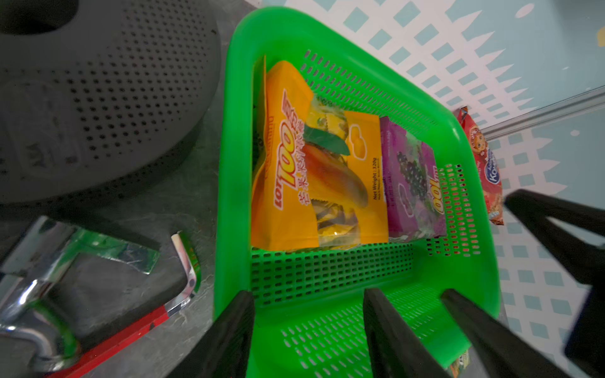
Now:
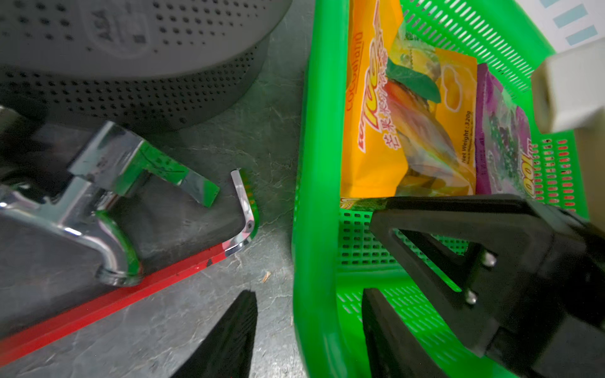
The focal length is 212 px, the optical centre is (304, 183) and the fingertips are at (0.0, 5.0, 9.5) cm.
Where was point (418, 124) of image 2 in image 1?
[330, 177]
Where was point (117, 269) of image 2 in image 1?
[52, 354]
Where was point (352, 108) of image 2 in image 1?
[268, 177]
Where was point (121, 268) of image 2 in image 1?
[56, 353]
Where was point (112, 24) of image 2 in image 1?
[46, 152]
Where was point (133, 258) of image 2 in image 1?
[70, 339]
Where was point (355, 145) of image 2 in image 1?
[272, 206]
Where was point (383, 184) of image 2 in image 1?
[297, 236]
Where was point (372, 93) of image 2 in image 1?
[289, 158]
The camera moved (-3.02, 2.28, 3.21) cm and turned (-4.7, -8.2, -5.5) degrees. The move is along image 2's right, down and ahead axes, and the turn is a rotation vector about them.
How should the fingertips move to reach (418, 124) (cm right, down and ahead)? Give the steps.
Same point in image 1: (330, 177)
Lens distortion: small
Corrected for the turn = (330, 177) rotated by (4.7, 8.2, 5.5) degrees = (363, 163)
Shift in x = 363 - 418 = -55 px
Pixels from centre = 363 - 304 = 59 px
Depth = (focal length × move right - pixels from centre × move ahead) / shift = (212 × (-3.02) - 59 × 3.21) / (-55) = (-640.24 - 189.39) / (-55) = -829.63 / (-55) = 15.1 cm
Right of the camera ≈ 8.1 cm
Down from the camera ≈ -3.9 cm
From the fingertips = (right, down, depth) - fingertips = (8.1, -3.9, 15.1) - (0.0, 5.0, 9.5) = (8.1, -8.9, 5.6) cm
Between the fingers? no
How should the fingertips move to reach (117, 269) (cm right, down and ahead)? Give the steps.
Same point in image 1: (52, 354)
Lens distortion: small, but non-square pixels can throw off triangulation
Depth by eye ≈ 10.4 cm
Right of the camera ≈ -9.2 cm
Down from the camera ≈ 4.0 cm
From the fingertips = (right, down, depth) - fingertips = (-9.2, 4.0, 10.4) - (0.0, 5.0, 9.5) = (-9.2, -1.0, 0.9) cm
Between the fingers? no
